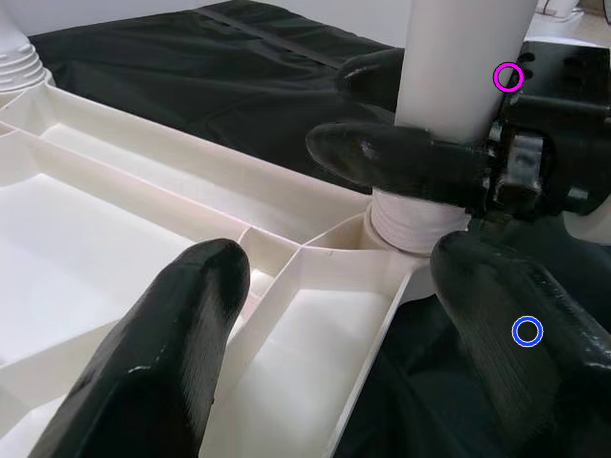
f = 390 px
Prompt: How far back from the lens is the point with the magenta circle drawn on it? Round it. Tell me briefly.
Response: The point with the magenta circle drawn on it sits about 0.12 m away.

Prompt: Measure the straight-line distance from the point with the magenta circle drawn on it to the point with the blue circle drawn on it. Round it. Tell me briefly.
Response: Straight line: 0.09 m.

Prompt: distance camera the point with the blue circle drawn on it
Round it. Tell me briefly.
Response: 0.06 m or so.

